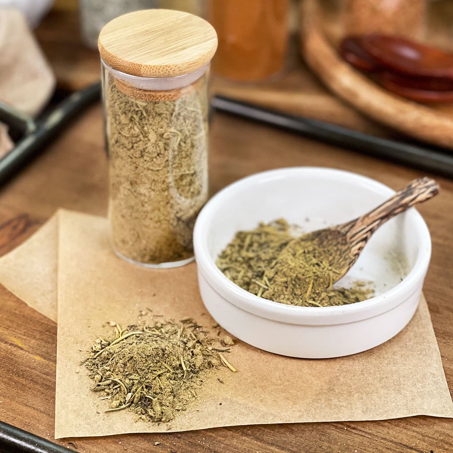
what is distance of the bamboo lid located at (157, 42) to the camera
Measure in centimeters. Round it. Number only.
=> 38
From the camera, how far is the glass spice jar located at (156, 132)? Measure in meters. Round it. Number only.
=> 0.38
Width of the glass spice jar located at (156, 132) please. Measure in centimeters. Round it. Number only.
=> 4
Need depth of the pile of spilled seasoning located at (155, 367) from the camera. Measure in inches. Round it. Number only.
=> 14
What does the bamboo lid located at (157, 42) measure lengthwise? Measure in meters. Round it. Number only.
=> 0.05
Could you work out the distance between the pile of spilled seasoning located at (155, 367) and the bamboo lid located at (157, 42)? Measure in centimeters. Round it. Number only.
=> 13
